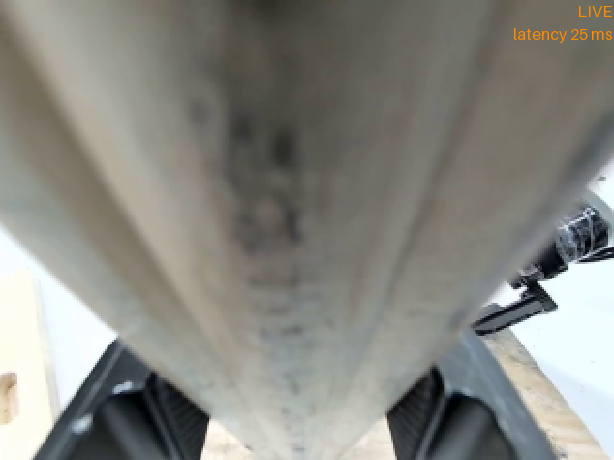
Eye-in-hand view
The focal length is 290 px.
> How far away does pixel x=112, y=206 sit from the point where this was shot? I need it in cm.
3.6 cm.
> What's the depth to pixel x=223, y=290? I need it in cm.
4.2 cm.
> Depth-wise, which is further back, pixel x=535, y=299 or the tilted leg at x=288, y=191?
Pixel x=535, y=299.
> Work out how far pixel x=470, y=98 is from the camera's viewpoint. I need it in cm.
3.1 cm.
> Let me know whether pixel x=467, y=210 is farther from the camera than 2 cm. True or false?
True.
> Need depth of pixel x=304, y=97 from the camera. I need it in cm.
2.9 cm.
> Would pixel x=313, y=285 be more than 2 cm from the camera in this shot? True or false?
True.
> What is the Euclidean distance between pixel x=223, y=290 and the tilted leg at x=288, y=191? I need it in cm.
1.9 cm.
